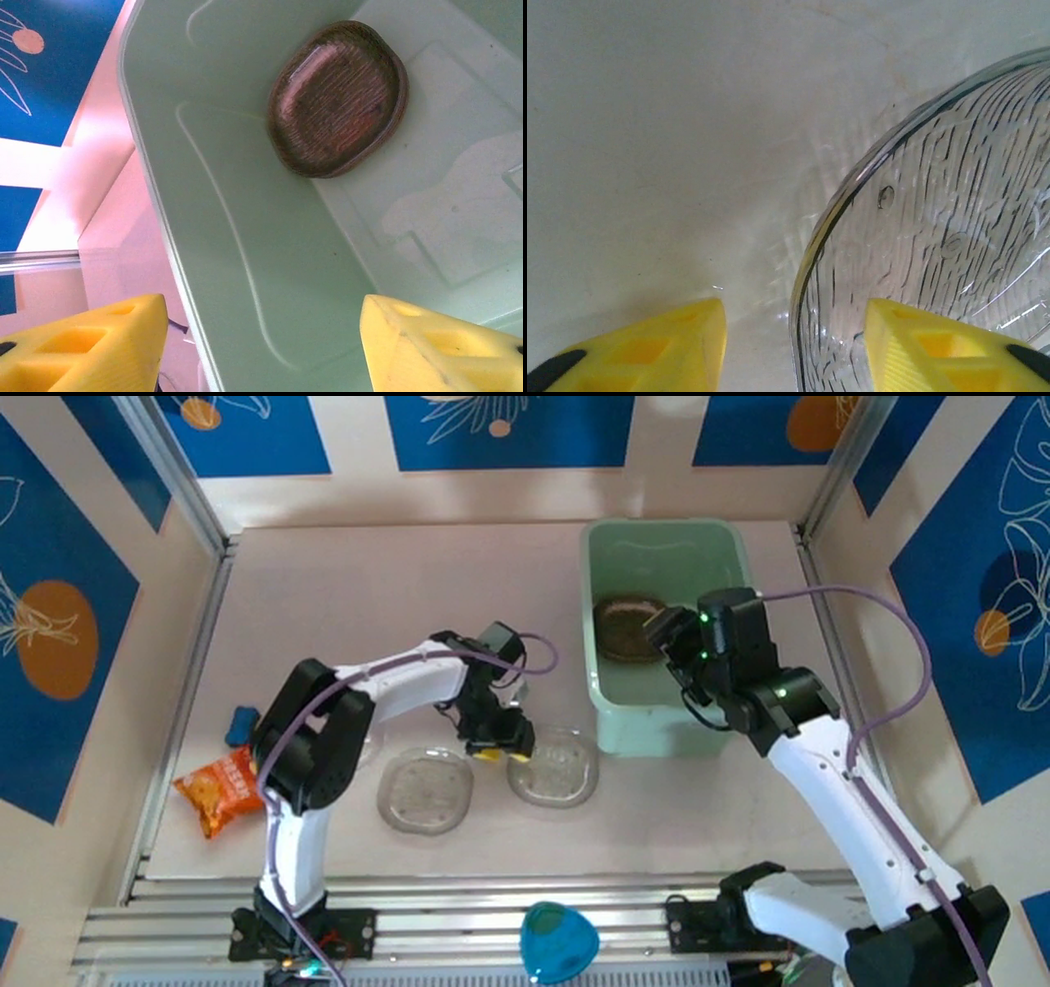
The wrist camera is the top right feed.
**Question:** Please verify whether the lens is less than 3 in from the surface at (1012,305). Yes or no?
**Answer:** no

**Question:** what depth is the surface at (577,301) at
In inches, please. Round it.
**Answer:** about 3 in

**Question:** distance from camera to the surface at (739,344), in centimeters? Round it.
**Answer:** about 10 cm

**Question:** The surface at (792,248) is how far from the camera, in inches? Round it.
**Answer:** about 4 in

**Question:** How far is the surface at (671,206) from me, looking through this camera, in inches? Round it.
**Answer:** about 3 in

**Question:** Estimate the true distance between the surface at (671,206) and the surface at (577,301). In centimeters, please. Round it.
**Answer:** about 3 cm

